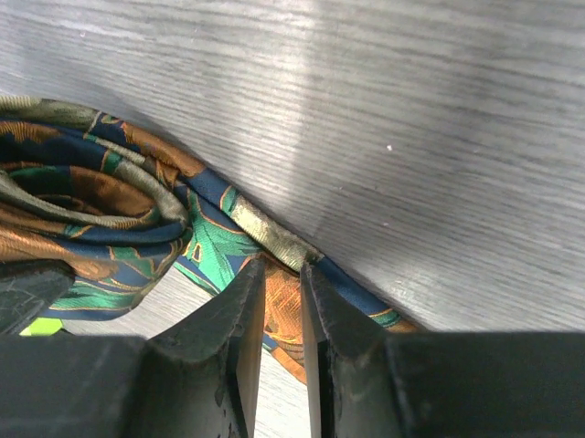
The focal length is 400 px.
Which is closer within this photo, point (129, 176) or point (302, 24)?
point (302, 24)

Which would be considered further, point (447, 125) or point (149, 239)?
point (149, 239)

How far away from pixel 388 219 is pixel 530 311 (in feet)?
0.16

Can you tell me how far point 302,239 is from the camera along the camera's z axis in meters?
0.14

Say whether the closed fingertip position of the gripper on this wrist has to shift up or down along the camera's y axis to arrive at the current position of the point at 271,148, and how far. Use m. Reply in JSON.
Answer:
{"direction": "up", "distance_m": 0.043}

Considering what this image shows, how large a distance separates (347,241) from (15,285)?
0.356 feet

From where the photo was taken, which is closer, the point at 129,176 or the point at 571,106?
the point at 571,106

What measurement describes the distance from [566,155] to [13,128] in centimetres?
15.7

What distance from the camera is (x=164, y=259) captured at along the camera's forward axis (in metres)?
0.14

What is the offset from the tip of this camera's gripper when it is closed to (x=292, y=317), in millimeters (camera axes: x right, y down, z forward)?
(4, 18, 5)

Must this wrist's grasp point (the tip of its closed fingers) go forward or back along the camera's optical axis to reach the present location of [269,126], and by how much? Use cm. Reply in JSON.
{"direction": "back", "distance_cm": 2.7}

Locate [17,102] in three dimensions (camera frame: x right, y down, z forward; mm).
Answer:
(-91, -38, 129)

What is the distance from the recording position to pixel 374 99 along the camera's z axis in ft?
0.34

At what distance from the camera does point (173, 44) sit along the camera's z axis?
0.12 meters

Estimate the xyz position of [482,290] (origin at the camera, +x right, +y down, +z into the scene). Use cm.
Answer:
(5.8, 2.2, 12.0)

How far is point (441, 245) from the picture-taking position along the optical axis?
0.387 ft

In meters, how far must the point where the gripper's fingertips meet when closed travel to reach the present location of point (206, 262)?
0.03

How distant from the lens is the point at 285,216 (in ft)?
0.46

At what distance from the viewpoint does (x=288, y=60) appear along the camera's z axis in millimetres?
108

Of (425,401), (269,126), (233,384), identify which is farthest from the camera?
(269,126)

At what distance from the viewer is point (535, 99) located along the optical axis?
87mm

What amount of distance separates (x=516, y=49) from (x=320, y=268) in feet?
0.28

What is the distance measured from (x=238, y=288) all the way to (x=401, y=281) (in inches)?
2.19

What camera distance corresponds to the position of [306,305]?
11.3 centimetres

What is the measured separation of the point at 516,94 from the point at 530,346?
0.238 feet

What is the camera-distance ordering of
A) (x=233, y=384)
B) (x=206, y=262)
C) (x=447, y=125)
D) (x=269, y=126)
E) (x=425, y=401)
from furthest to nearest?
(x=206, y=262)
(x=269, y=126)
(x=447, y=125)
(x=233, y=384)
(x=425, y=401)

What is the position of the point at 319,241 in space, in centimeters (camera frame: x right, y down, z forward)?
(0.9, 0.8, 14.0)
